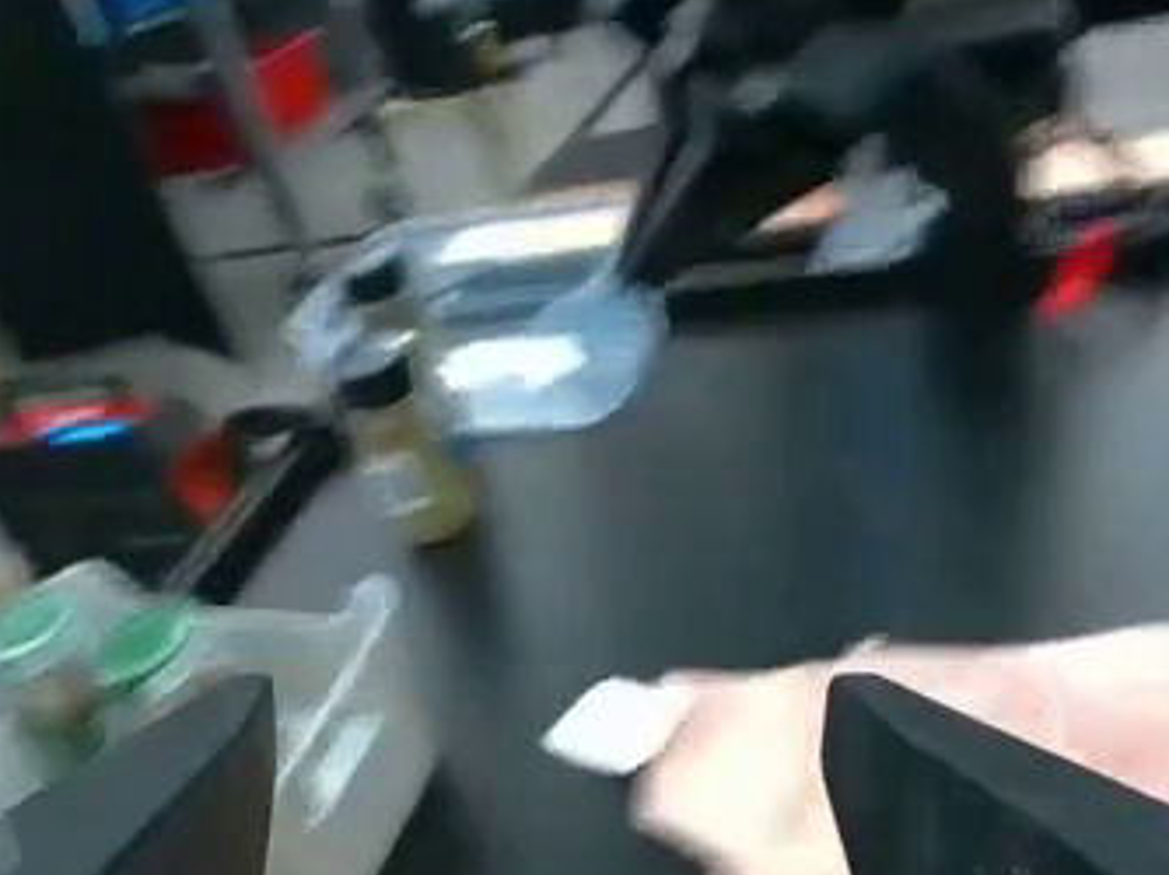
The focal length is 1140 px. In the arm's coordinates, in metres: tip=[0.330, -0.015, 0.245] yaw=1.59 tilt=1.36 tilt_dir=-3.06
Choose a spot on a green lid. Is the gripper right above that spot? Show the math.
Green lid: at (148, 638)
Going straight down, the gripper lands: below the image
Gap right in the image: about -0.162 m
Gap up in the image: about 0.237 m
Image right, in the arm's axes = (cos(yaw), sin(yaw)) = (cos(1.59), sin(1.59)) = (-0.019, 1.000)
Image up, in the arm's axes = (-sin(yaw), cos(yaw)) = (-1.000, -0.019)
Move = gap right * image right + gap up * image up = -0.162 * (-0.019, 1.000) + 0.237 * (-1.000, -0.019) = (-0.234, -0.167) m
Goal = tip + move = (0.330, -0.015) + (-0.234, -0.167) = (0.096, -0.182) m
Length of the move = sqrt((-0.234)^2 + (-0.167)^2) = 0.287 m
Lined up (within 0.02 m)? 0.287 >= 0.02, so no
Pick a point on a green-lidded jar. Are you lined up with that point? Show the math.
Green-lidded jar: at (26, 652)
Going straight down, the gripper lands: below the image
Gap right in the image: about -0.219 m
Gap up in the image: about 0.253 m
Image right, in the arm's axes = (cos(yaw), sin(yaw)) = (cos(1.59), sin(1.59)) = (-0.019, 1.000)
Image up, in the arm's axes = (-sin(yaw), cos(yaw)) = (-1.000, -0.019)
Move = gap right * image right + gap up * image up = -0.219 * (-0.019, 1.000) + 0.253 * (-1.000, -0.019) = (-0.249, -0.224) m
Goal = tip + move = (0.330, -0.015) + (-0.249, -0.224) = (0.081, -0.239) m
Length of the move = sqrt((-0.249)^2 + (-0.224)^2) = 0.335 m
Lined up (within 0.02 m)? 0.335 >= 0.02, so no
